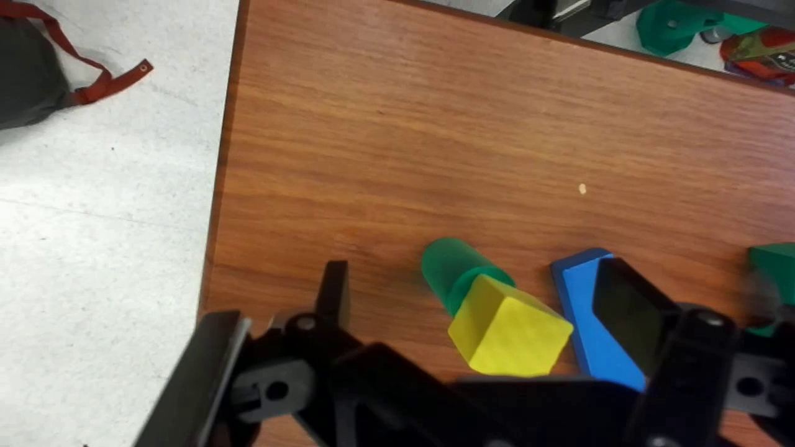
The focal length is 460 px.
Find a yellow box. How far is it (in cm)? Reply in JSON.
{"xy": [509, 333], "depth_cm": 14.4}
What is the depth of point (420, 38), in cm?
22.7
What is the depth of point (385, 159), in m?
0.236
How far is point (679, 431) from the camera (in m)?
0.072
